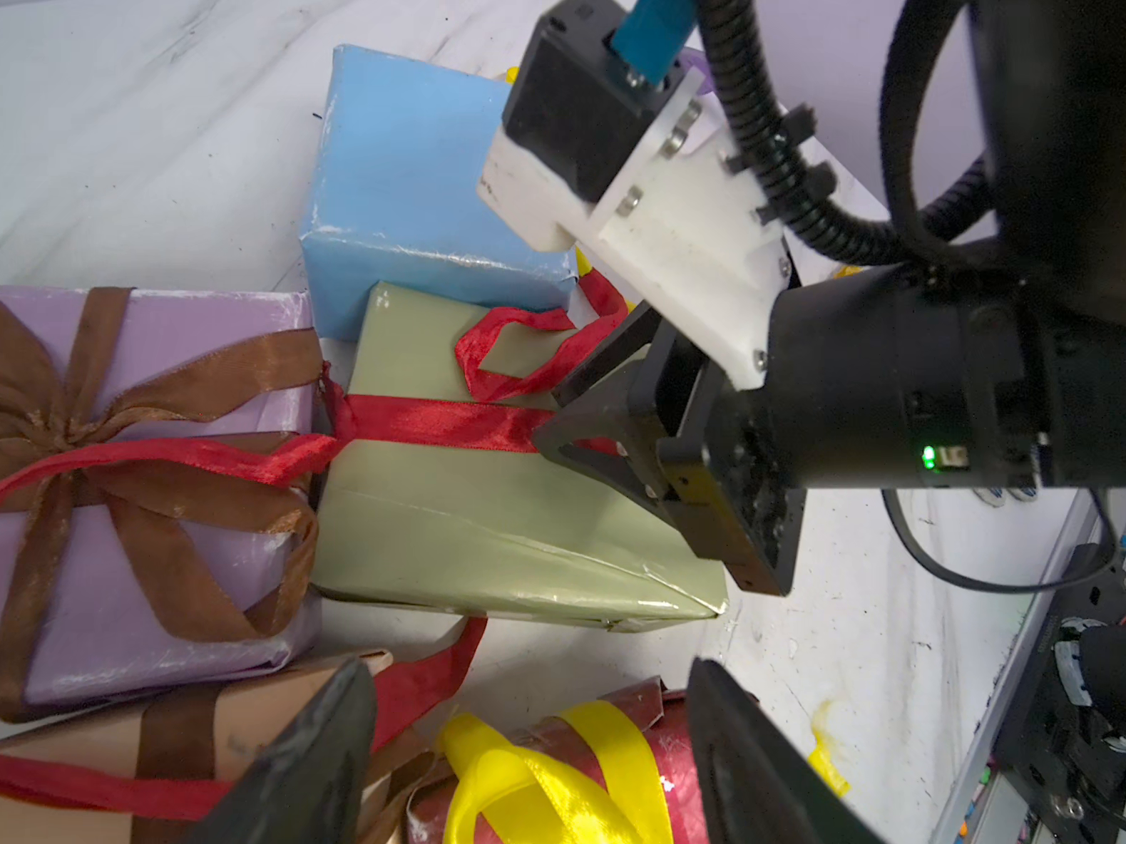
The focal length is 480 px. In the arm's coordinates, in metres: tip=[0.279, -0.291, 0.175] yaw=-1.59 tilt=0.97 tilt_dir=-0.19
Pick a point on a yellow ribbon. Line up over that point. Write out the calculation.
Yellow ribbon: at (543, 805)
Spot straight below the gripper: (462, 685)
Gap right in the picture ~ 0.020 m
Gap up in the picture ~ -0.031 m
Picture right, in the arm's axes = (cos(yaw), sin(yaw)) = (cos(-1.59), sin(-1.59)) = (-0.019, -1.000)
Picture up, in the arm's axes = (-sin(yaw), cos(yaw)) = (1.000, -0.019)
Move = gap right * picture right + gap up * picture up = 0.020 * (-0.019, -1.000) + (-0.031) * (1.000, -0.019) = (-0.031, -0.019) m
Goal = tip + move = (0.279, -0.291) + (-0.031, -0.019) = (0.248, -0.310) m
Distance to move = sqrt((-0.031)**2 + (-0.019)**2) = 0.036 m
Lined up before moving (within 0.02 m)? 0.036 >= 0.02, so no
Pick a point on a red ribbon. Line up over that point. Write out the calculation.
Red ribbon: at (415, 686)
Spot straight below the gripper: (462, 685)
Gap right in the picture ~ -0.022 m
Gap up in the picture ~ 0.001 m
Picture right, in the arm's axes = (cos(yaw), sin(yaw)) = (cos(-1.59), sin(-1.59)) = (-0.019, -1.000)
Picture up, in the arm's axes = (-sin(yaw), cos(yaw)) = (1.000, -0.019)
Move = gap right * picture right + gap up * picture up = -0.022 * (-0.019, -1.000) + 0.001 * (1.000, -0.019) = (0.001, 0.022) m
Goal = tip + move = (0.279, -0.291) + (0.001, 0.022) = (0.280, -0.269) m
Distance to move = sqrt(0.001**2 + 0.022**2) = 0.022 m
Lined up before moving (within 0.02 m)? 0.022 >= 0.02, so no
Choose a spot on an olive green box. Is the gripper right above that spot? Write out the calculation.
Olive green box: at (448, 529)
Spot straight below the gripper: (462, 685)
Gap right in the picture ~ -0.016 m
Gap up in the picture ~ 0.052 m
Picture right, in the arm's axes = (cos(yaw), sin(yaw)) = (cos(-1.59), sin(-1.59)) = (-0.019, -1.000)
Picture up, in the arm's axes = (-sin(yaw), cos(yaw)) = (1.000, -0.019)
Move = gap right * picture right + gap up * picture up = -0.016 * (-0.019, -1.000) + 0.052 * (1.000, -0.019) = (0.052, 0.015) m
Goal = tip + move = (0.279, -0.291) + (0.052, 0.015) = (0.331, -0.276) m
Distance to move = sqrt(0.052**2 + 0.015**2) = 0.054 m
Lined up (within 0.02 m)? 0.054 >= 0.02, so no
